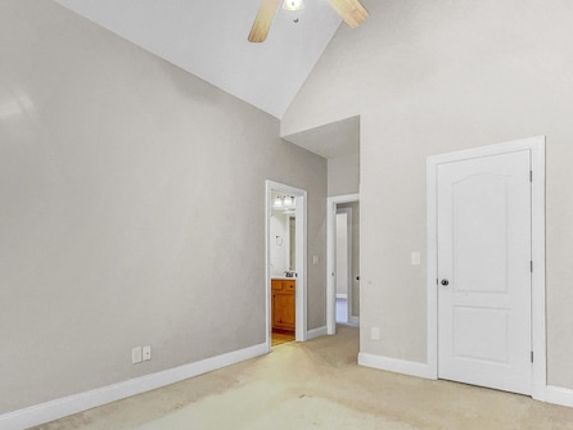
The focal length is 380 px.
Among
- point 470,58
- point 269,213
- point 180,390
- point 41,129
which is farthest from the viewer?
point 269,213

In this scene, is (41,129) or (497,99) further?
(497,99)

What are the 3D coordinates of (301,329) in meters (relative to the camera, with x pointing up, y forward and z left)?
(-1.57, 5.10, -0.19)

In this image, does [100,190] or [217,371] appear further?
[217,371]

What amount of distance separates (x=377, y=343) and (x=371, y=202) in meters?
1.49

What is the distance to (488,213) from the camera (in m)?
3.52

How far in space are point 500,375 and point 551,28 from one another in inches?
115

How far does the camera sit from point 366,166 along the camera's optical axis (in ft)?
13.7

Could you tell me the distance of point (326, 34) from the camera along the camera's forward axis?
4.45 meters

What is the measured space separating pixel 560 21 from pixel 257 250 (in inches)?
134

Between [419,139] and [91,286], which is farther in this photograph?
[419,139]

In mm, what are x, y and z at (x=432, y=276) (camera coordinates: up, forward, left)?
(-604, 3722, -1383)

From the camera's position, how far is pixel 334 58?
176 inches

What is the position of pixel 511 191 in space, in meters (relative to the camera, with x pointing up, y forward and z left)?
(0.19, 3.42, -1.91)

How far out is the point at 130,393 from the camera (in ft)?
9.72

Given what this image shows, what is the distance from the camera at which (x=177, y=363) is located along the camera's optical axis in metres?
3.38

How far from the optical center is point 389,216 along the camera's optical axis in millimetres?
4016

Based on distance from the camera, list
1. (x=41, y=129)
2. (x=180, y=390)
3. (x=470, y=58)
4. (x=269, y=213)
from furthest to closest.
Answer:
1. (x=269, y=213)
2. (x=470, y=58)
3. (x=180, y=390)
4. (x=41, y=129)

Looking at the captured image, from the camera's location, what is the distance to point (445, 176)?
3737 mm

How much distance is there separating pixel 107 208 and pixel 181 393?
1.68 meters

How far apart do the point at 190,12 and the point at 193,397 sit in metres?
3.26

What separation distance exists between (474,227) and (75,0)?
377 cm

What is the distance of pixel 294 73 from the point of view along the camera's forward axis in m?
4.54
